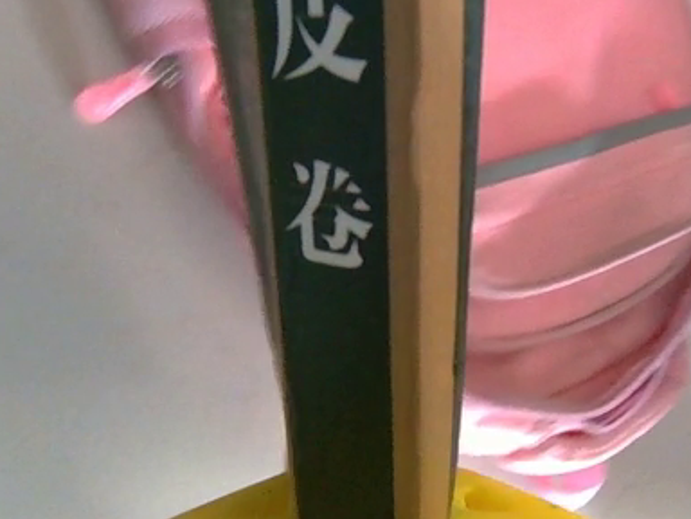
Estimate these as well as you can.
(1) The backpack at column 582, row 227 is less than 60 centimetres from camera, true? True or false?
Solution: True.
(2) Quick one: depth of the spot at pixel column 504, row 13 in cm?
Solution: 31.3 centimetres.
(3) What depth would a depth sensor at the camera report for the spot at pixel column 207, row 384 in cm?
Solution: 28.5 centimetres.
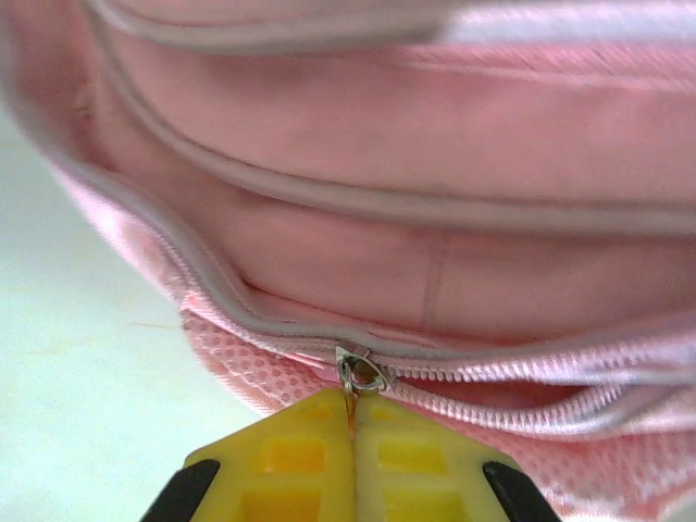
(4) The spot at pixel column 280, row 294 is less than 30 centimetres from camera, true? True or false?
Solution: True.
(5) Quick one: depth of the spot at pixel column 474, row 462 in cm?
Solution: 6.3 centimetres.
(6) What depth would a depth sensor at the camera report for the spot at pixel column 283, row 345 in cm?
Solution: 13.3 centimetres.
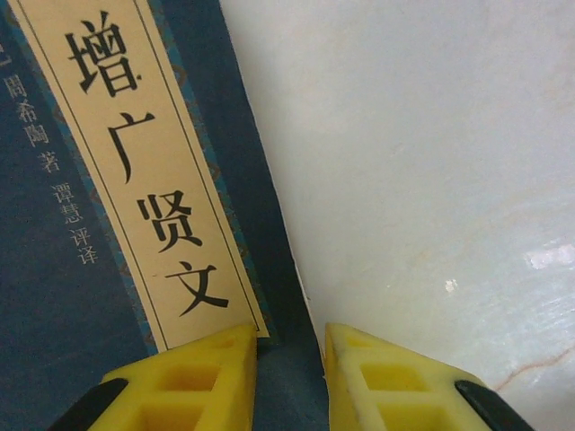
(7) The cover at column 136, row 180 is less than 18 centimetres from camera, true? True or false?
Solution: True.
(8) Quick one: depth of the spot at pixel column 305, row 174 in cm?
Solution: 7.9 centimetres.
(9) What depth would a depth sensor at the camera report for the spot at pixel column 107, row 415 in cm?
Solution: 5.4 centimetres.
